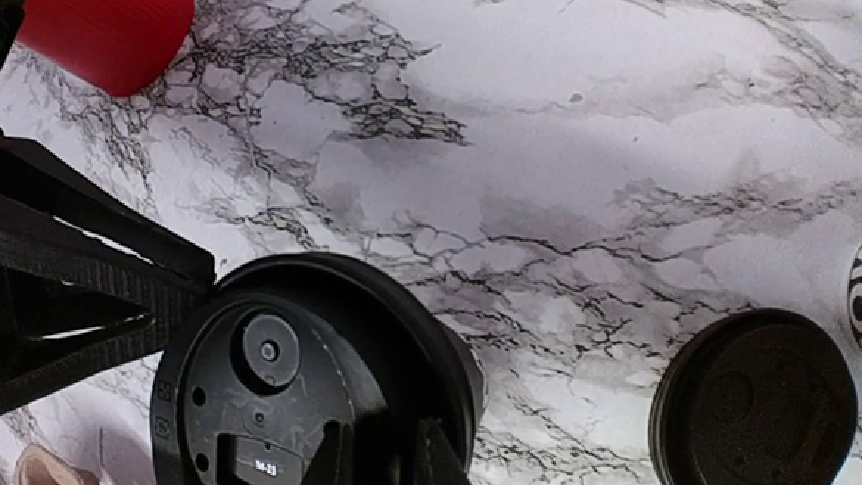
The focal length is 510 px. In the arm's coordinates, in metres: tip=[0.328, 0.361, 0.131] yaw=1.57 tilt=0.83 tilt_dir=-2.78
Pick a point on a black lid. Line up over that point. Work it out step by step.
Black lid: pixel (752, 425)
Where the gripper would land: (385, 448)
Error right in the image ≈ 0.105 m
Error up in the image ≈ -0.019 m (measured in the arm's xy plane; from this camera angle, the point appears above the landing spot)
Image right, in the arm's axes = (cos(yaw), sin(yaw)) = (cos(1.57), sin(1.57)) = (0.001, 1.000)
Image up, in the arm's axes = (-sin(yaw), cos(yaw)) = (-1.000, 0.001)
Move = error right * image right + error up * image up = 0.105 * (0.001, 1.000) + (-0.019) * (-1.000, 0.001) = (0.019, 0.105) m
Target = tip + move = (0.328, 0.361) + (0.019, 0.105) = (0.347, 0.466) m
Distance to move = sqrt(0.019^2 + 0.105^2) = 0.107 m
Lined up before moving (within 0.02 m)? 0.107 >= 0.02, so no
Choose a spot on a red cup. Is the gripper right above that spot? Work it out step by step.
Red cup: pixel (111, 15)
Where the gripper would land: (385, 448)
Error right in the image ≈ -0.206 m
Error up in the image ≈ 0.215 m
Image right, in the arm's axes = (cos(yaw), sin(yaw)) = (cos(1.57), sin(1.57)) = (0.001, 1.000)
Image up, in the arm's axes = (-sin(yaw), cos(yaw)) = (-1.000, 0.001)
Move = error right * image right + error up * image up = -0.206 * (0.001, 1.000) + 0.215 * (-1.000, 0.001) = (-0.215, -0.206) m
Target = tip + move = (0.328, 0.361) + (-0.215, -0.206) = (0.113, 0.155) m
Distance to move = sqrt((-0.215)^2 + (-0.206)^2) = 0.298 m
Lined up (within 0.02 m)? 0.298 >= 0.02, so no
